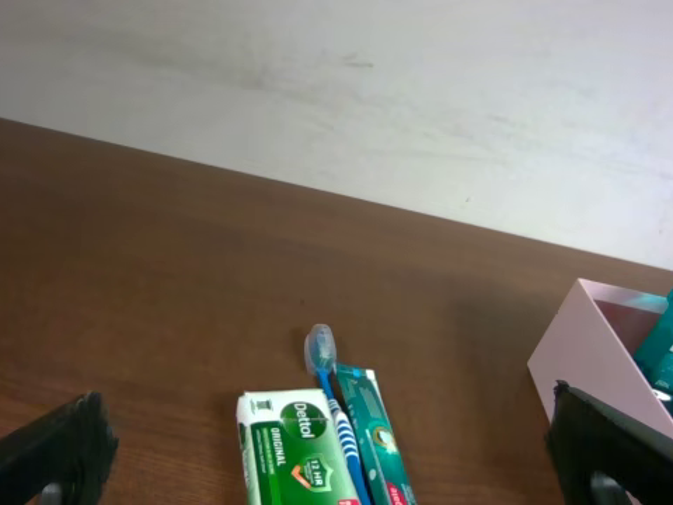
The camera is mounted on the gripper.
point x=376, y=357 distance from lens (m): 0.367
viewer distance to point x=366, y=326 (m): 0.398
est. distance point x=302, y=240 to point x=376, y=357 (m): 0.181
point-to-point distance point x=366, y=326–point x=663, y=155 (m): 0.454
